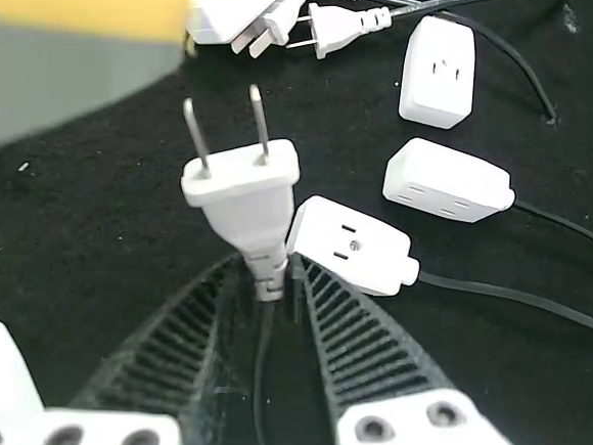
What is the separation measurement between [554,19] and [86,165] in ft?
0.837

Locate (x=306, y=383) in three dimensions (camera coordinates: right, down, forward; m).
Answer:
(0.004, 0.066, 0.195)

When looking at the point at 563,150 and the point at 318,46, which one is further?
the point at 563,150

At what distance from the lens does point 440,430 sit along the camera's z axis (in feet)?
0.253

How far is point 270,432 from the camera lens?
188 millimetres

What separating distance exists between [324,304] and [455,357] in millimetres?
120

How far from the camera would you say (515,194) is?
0.751ft

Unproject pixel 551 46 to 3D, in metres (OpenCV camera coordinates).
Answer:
(0.140, -0.096, 0.251)

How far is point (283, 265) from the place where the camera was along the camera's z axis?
13.1cm

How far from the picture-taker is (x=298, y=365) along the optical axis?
0.193 meters

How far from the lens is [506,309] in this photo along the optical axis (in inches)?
8.53

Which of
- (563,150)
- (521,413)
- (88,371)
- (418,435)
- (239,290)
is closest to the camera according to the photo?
(418,435)

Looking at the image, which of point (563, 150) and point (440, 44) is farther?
point (563, 150)

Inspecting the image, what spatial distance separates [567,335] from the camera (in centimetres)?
22.0

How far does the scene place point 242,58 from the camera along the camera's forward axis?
21.6 centimetres

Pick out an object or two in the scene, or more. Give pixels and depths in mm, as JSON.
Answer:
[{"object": "loose white plug", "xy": [333, 25], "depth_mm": 214}, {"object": "white moulded-plastic two-prong plug", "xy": [238, 185], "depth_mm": 100}]

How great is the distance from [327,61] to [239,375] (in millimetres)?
149

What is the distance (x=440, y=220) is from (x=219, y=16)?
13.3 centimetres
